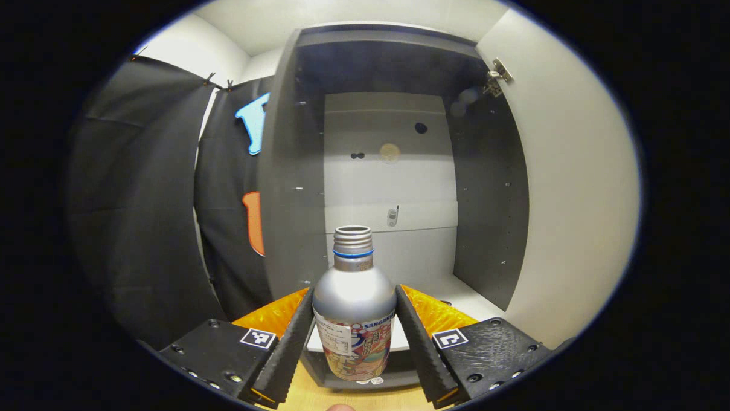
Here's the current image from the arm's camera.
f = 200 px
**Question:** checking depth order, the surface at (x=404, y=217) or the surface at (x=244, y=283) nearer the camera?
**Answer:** surface at (x=404, y=217)

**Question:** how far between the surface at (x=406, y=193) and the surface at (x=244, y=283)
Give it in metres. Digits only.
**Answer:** 0.753

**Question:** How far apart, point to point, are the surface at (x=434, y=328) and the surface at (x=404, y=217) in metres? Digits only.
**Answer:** 0.395

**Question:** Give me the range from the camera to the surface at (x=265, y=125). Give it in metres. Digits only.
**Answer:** 0.182

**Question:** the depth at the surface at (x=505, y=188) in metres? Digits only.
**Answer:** 0.278

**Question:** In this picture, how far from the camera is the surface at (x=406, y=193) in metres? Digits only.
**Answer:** 0.472

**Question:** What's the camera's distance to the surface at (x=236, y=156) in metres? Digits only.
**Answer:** 0.672

